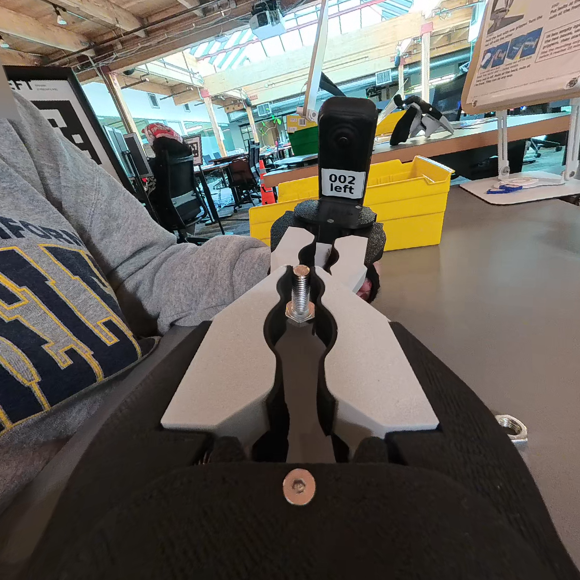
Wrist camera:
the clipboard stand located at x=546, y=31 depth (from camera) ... 44 cm
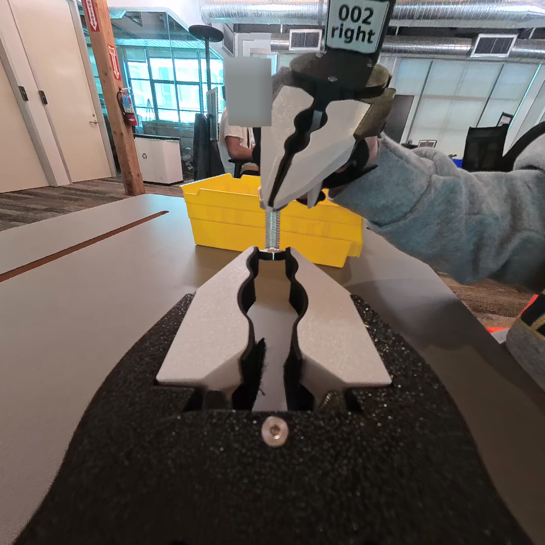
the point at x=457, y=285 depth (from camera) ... 174 cm
